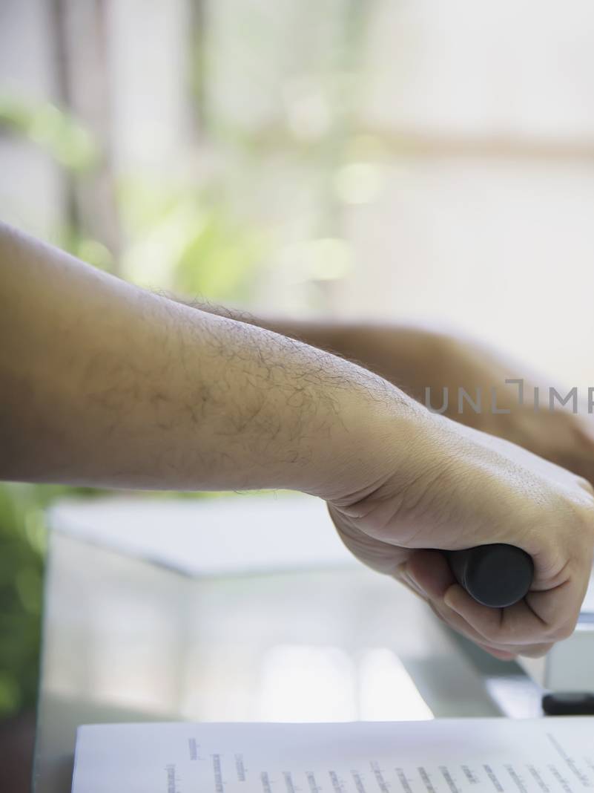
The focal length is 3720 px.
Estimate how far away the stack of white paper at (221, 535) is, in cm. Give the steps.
Opposite edges: (51, 535), (335, 529)
Actual size ≈ 16.7 cm
Size in pixels = √((335 - 51)² + (535 - 529)²) = 284 px
Distance = focal length · actual size / size in pixels = 3720 · 16.7 / 284 = 218.7 cm
